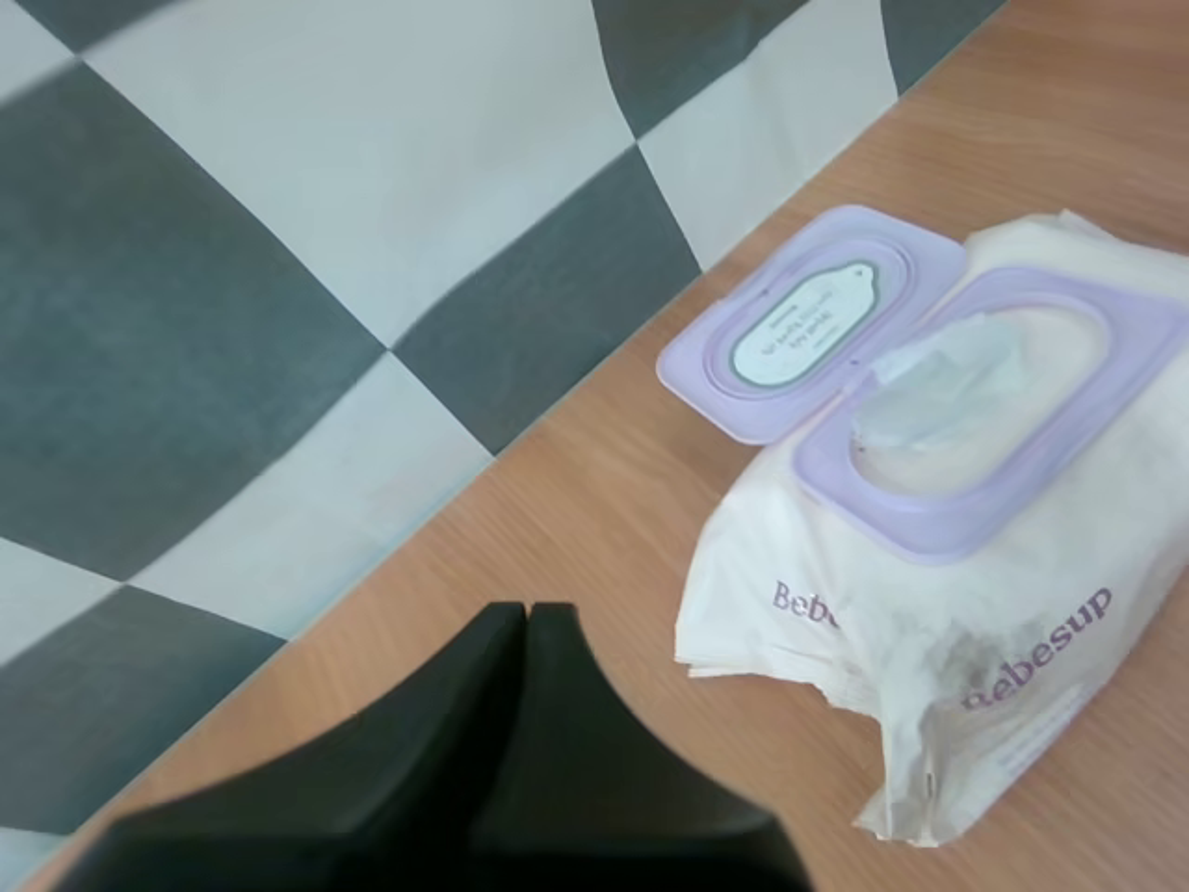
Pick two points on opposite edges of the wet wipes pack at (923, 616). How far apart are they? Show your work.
Actual span: about 21.1 cm
Edges: (923, 231), (923, 844)
Span in pixels = 844 - 231 = 613 px
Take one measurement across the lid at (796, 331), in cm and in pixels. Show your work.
Actual span: about 11.3 cm
Edges: (701, 413), (919, 227)
Span in pixels = sqrt((919 - 701)^2 + (413 - 227)^2) = 287 px
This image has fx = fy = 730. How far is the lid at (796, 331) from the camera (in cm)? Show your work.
Distance from the camera = focal length * actual span / span in pixels = 730 * 11.3 / 287 = 28.7 cm
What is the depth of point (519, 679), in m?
0.101
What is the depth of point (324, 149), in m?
0.270
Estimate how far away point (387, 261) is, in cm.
31.2
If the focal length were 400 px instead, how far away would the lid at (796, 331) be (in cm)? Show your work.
Distance from the camera = focal length * actual span / span in pixels = 400 * 11.3 / 287 = 15.7 cm
